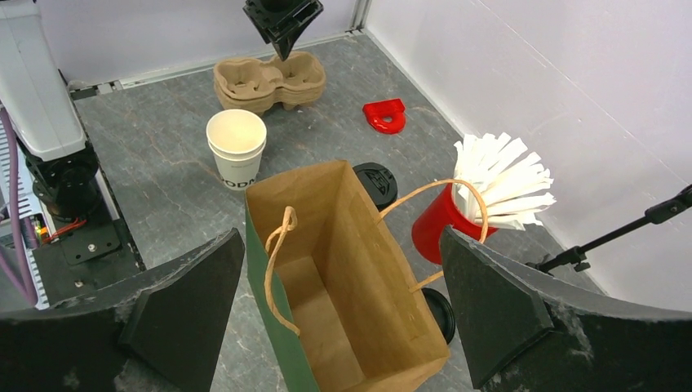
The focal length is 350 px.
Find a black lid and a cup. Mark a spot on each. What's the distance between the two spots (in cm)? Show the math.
Black lid: pixel (375, 177), depth ~ 56.3 cm
Cup: pixel (237, 128), depth ~ 54.7 cm
Gap in the image plane ~ 22.9 cm
Depth gap = 56.3 - 54.7 = 1.6 cm
Distance = sqrt(gap in the image plane**2 + depth gap**2) = sqrt(22.9**2 + 1.6**2) = 23.0 cm
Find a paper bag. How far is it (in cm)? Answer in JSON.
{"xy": [368, 346], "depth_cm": 46.1}
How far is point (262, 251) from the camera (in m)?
0.32
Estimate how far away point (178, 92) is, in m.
0.71
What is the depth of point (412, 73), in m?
0.92
